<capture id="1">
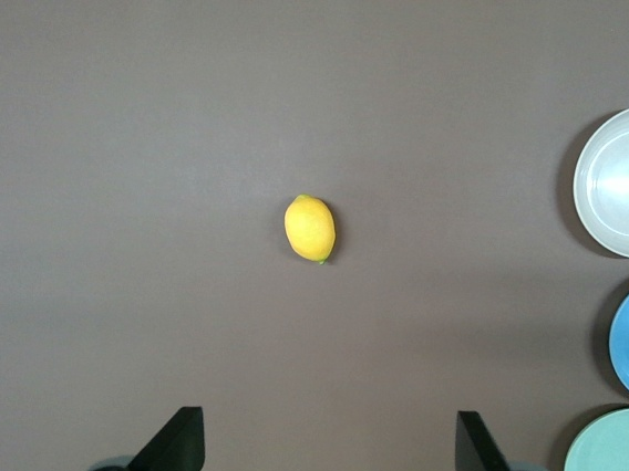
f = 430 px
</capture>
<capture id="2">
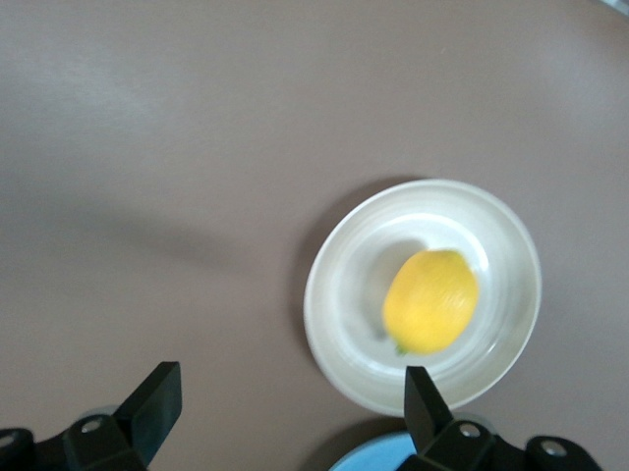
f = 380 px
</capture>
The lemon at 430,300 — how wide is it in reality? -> About 2.4 inches
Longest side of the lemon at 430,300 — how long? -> About 3.3 inches
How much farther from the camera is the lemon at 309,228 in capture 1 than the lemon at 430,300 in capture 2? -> 10.9 inches
